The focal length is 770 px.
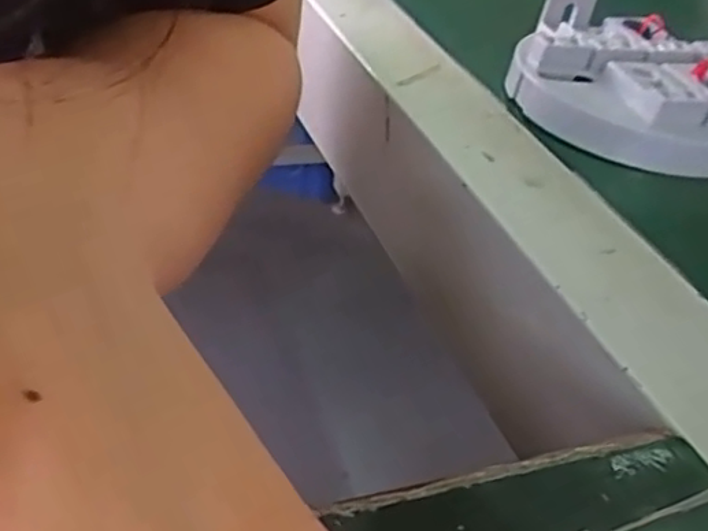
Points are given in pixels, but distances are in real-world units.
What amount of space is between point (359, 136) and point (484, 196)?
9.1 centimetres

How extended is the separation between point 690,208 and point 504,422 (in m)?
0.11

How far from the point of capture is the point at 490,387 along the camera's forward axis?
10.06 inches

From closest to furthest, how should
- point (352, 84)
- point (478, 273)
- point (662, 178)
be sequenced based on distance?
point (478, 273), point (662, 178), point (352, 84)

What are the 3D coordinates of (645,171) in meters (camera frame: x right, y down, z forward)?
(0.103, -0.033, 0.282)

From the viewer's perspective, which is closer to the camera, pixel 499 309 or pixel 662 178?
pixel 499 309

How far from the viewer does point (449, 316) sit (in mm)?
271

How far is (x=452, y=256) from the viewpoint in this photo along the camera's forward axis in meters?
0.26

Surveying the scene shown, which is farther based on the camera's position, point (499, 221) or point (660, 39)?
point (660, 39)

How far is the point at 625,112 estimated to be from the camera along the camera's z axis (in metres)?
0.29

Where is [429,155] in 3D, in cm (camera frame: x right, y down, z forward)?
(2.6, -3.7, 26.7)

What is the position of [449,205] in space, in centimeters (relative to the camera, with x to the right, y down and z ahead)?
(3.2, -2.0, 25.9)

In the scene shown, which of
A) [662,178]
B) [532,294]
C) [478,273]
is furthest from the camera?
[662,178]

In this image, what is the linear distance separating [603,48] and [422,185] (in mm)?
104

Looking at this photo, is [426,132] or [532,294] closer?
[532,294]

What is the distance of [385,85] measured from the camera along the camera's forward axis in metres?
0.29

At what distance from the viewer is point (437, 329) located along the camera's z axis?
27.9 cm

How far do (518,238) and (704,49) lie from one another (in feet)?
0.57

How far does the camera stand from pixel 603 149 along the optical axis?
0.28 metres

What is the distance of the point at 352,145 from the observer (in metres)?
0.32

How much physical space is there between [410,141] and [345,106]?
5.8 cm

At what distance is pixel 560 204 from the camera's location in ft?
0.81

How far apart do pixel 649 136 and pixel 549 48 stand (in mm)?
58
